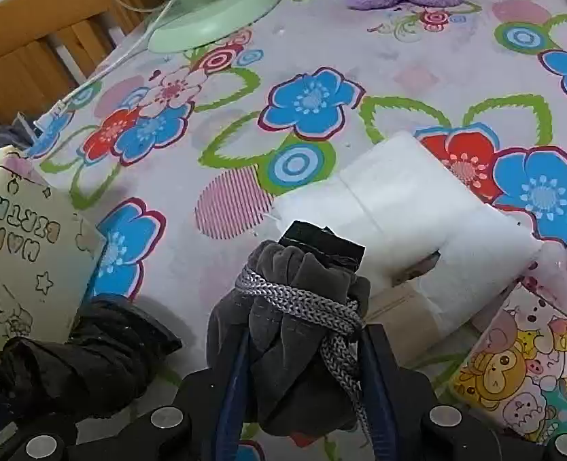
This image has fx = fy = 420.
<question>In three-dimensional space, how far apart are the spot at pixel column 459, row 361 and the spot at pixel column 306, row 337?
[a] 9.3cm [b] 13.7cm</question>
<answer>a</answer>
<question>The spot at pixel column 444, row 62 is how far from the camera?
[a] 27.9cm [b] 57.3cm [c] 13.6cm</question>
<answer>a</answer>
<question>Looking at this photo, what's the depth of the spot at pixel column 403, row 189?
[a] 5.2cm [b] 19.3cm [c] 10.0cm [d] 37.2cm</question>
<answer>b</answer>
